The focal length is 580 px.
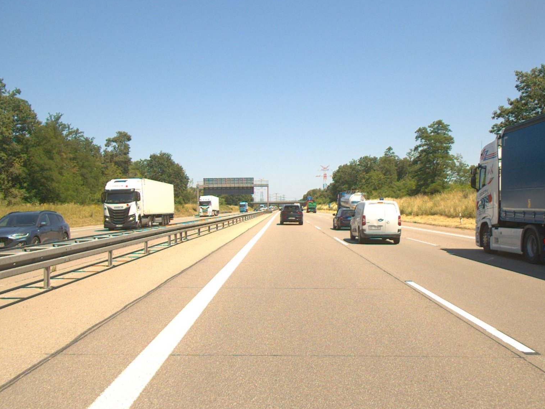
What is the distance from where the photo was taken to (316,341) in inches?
261

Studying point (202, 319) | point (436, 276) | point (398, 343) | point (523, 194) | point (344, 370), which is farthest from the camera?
point (523, 194)

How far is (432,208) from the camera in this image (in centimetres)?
6189

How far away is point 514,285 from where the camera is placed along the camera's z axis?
37.5ft

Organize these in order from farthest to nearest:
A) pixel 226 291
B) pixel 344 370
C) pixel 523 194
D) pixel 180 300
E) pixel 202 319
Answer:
pixel 523 194 → pixel 226 291 → pixel 180 300 → pixel 202 319 → pixel 344 370

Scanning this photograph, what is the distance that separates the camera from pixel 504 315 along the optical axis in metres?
8.30

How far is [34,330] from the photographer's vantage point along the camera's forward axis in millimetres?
7306

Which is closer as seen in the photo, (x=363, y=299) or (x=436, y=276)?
(x=363, y=299)

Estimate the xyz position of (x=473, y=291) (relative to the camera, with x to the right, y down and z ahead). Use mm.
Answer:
(3731, 1530, 10599)

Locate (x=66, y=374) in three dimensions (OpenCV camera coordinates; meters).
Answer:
(-1.89, 1.48, 5.40)

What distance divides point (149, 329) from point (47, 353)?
1.38 metres

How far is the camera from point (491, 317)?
7.99m

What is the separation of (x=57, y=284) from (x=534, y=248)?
41.2ft

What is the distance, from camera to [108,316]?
817 cm

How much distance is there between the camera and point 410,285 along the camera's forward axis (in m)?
11.6

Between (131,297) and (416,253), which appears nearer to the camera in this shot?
(131,297)

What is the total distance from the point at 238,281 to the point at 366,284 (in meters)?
2.65

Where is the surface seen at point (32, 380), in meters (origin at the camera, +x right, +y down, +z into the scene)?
(-2.11, 1.48, 5.21)

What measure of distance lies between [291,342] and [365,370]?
4.14 ft

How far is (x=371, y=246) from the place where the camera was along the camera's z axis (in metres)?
22.4

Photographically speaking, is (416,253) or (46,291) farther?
(416,253)

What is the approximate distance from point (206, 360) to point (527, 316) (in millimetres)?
4794

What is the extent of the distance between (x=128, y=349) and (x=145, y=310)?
236cm
